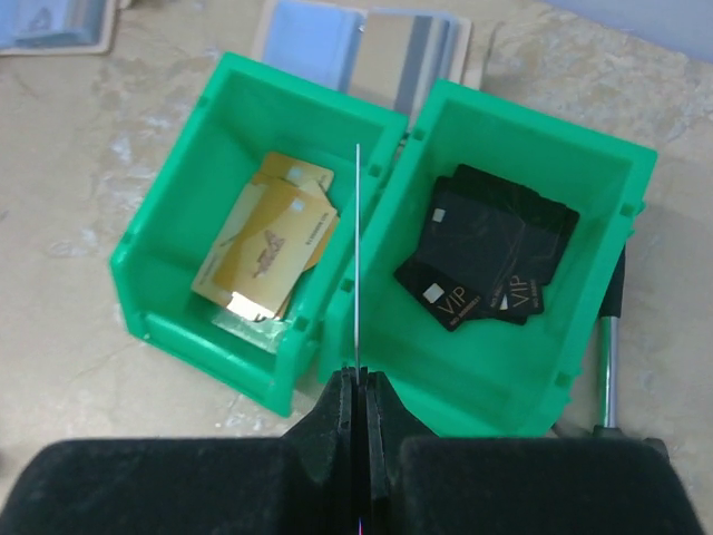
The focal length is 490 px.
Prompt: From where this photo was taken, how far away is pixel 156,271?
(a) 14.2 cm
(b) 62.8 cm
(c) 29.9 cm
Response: c

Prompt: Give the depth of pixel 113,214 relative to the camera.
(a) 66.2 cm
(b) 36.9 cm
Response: b

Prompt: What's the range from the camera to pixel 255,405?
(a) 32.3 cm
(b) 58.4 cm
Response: a

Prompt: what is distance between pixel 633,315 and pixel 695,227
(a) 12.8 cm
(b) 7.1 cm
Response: b

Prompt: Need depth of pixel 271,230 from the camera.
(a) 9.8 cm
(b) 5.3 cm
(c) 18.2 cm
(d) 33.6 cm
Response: d

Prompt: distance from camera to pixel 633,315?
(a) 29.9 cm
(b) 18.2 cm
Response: a

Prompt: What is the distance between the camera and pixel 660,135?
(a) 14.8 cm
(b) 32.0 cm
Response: b

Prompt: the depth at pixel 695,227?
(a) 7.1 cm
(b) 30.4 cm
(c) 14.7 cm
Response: b

